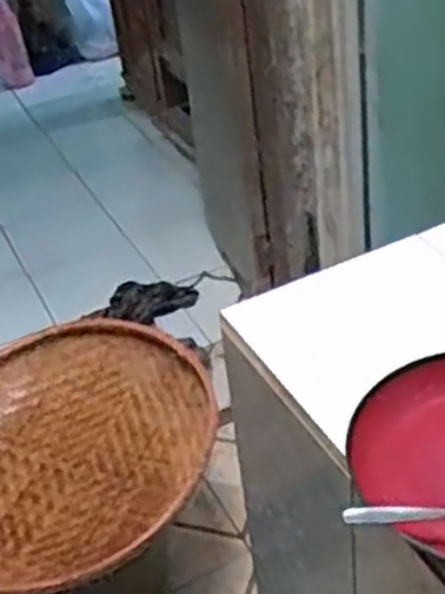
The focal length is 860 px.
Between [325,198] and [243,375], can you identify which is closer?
[243,375]

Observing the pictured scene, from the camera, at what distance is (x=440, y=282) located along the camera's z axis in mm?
928

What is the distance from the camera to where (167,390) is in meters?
1.623

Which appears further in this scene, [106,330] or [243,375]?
[106,330]

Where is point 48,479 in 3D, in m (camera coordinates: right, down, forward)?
(-0.307, 0.324, 1.562)

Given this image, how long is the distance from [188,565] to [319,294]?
3.065 ft

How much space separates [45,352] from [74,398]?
0.110 metres

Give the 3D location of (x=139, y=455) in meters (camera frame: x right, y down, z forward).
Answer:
(-0.146, 0.282, 1.553)

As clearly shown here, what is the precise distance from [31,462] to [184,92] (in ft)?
5.301

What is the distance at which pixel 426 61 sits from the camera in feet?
5.203

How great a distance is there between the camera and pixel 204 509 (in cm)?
184.3

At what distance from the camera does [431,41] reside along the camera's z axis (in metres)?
1.556

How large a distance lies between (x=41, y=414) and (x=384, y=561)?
968mm

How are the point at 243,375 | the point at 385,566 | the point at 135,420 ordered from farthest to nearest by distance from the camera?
the point at 135,420, the point at 243,375, the point at 385,566

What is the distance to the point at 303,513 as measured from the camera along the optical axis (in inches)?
37.86

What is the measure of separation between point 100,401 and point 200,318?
67.9 cm

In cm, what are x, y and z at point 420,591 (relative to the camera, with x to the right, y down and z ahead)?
(19.4, 28.5, 82.6)

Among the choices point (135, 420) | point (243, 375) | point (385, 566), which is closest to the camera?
point (385, 566)

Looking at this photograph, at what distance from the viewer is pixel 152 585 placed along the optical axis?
165.5 centimetres

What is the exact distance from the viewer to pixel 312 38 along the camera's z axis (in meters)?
1.546

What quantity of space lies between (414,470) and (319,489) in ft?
0.960

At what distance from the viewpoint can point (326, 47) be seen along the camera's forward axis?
155.9 centimetres

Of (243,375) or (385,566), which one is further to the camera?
(243,375)
